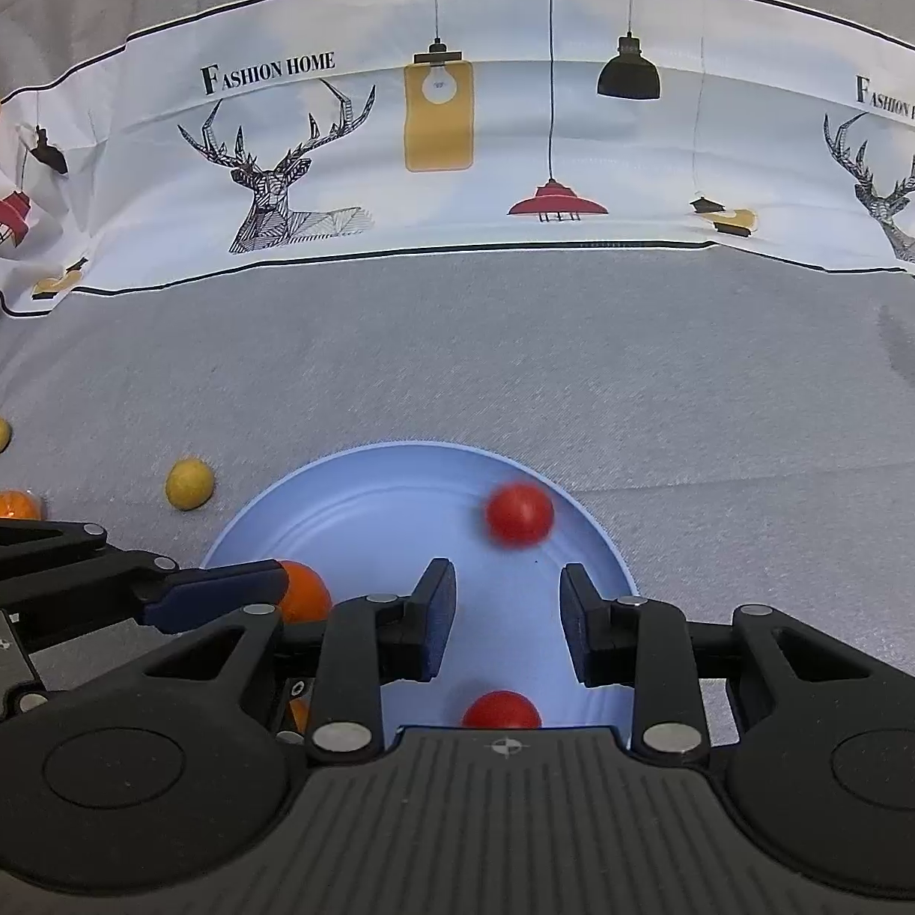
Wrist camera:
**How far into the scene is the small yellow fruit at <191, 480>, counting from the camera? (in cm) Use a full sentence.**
Relative to the camera, the small yellow fruit at <191, 480> sits at a depth of 27.0 cm.

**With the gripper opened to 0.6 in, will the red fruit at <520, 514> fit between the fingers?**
no

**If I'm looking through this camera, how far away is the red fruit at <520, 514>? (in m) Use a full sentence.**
The red fruit at <520, 514> lies at roughly 0.252 m from the camera.

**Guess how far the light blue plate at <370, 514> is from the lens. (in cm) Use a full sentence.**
The camera is separated from the light blue plate at <370, 514> by 27.1 cm.

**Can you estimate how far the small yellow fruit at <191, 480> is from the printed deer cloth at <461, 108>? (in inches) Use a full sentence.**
The vector from the printed deer cloth at <461, 108> to the small yellow fruit at <191, 480> has a length of 15.1 in.

